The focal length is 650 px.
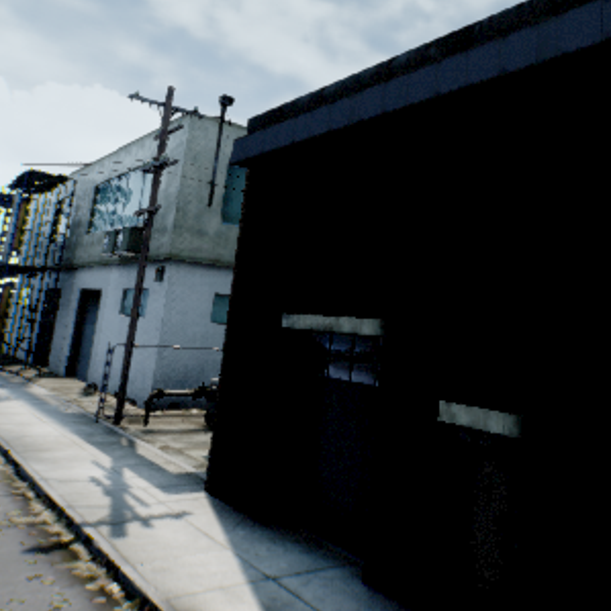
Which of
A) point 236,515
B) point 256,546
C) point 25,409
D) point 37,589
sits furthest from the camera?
point 25,409

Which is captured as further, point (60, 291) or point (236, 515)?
point (60, 291)

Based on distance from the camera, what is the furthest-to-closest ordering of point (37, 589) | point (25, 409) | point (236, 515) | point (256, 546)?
point (25, 409), point (236, 515), point (256, 546), point (37, 589)

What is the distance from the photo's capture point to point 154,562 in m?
9.41

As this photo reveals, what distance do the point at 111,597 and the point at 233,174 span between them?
1708cm

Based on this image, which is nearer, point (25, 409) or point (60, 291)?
point (25, 409)

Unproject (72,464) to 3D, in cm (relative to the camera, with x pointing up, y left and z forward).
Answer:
(-300, 455, 1472)

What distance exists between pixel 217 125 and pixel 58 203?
48.6 ft

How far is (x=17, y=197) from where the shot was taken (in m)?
32.1

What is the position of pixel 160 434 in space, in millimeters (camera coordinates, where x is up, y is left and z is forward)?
(-3174, 3682, 18856)

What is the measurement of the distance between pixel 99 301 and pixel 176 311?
8628 mm

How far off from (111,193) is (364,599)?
2502cm

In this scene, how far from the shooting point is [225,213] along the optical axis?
23.7m

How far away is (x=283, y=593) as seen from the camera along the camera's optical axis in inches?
336

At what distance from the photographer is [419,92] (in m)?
6.61

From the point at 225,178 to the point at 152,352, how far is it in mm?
6374

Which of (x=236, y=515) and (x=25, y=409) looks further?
(x=25, y=409)

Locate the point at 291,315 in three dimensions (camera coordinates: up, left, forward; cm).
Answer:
(-8, 19, 1108)

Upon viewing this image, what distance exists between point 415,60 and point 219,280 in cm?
1571

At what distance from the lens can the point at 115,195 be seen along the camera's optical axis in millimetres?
29463

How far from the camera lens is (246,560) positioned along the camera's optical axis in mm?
9600

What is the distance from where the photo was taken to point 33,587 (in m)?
9.06

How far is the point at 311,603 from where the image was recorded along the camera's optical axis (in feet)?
27.2
